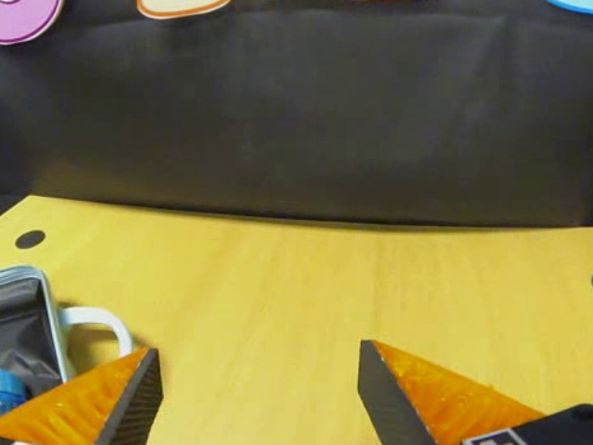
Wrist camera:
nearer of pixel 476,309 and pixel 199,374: pixel 199,374
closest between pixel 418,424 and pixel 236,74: pixel 418,424
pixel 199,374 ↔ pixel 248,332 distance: 7 cm
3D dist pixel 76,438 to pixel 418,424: 9 cm
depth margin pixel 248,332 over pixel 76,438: 33 cm
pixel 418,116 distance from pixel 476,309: 26 cm
